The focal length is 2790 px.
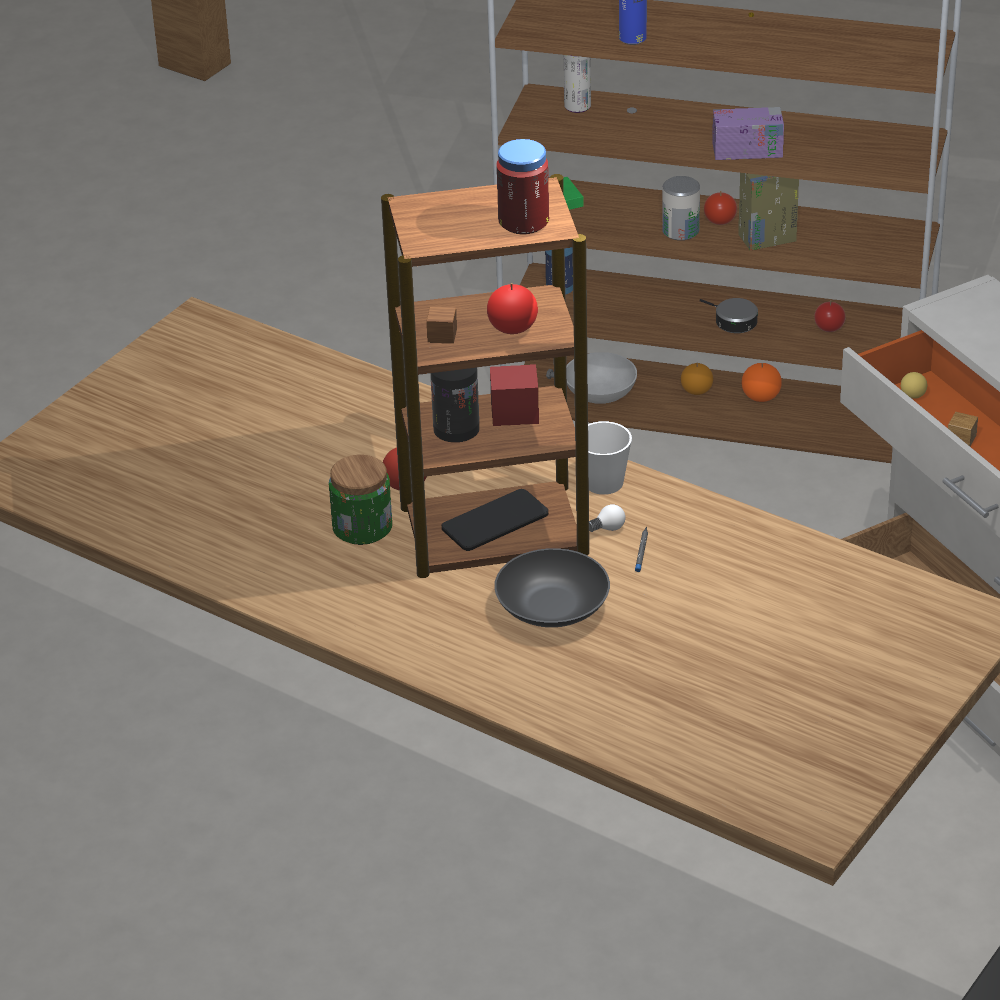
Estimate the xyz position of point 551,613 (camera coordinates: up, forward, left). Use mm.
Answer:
(-159, 3912, -72)

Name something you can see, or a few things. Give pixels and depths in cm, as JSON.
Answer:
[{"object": "cube", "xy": [441, 325], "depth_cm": 379.6}, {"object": "bottle", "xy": [455, 404], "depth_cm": 388.5}]

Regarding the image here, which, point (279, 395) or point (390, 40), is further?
point (390, 40)

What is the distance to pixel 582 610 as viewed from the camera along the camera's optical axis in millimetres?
3914

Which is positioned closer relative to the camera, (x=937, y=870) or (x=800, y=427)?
(x=937, y=870)

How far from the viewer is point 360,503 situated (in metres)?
4.00

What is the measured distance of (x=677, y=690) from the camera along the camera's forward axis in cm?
378.4

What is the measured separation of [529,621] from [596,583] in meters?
0.14

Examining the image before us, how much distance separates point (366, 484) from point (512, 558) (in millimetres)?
235

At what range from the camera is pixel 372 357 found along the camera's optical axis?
603.3 centimetres

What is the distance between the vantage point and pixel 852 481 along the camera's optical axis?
564.2 centimetres

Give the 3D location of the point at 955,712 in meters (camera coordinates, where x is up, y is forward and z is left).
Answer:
(-0.284, 3.734, -0.610)

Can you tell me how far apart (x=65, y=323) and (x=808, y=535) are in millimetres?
2590

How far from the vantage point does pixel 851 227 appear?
558.2 cm

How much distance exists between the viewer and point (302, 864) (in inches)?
190.35

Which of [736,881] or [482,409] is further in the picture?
[736,881]

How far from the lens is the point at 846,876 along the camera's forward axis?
4.78 meters

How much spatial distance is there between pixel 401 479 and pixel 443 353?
1.091 feet
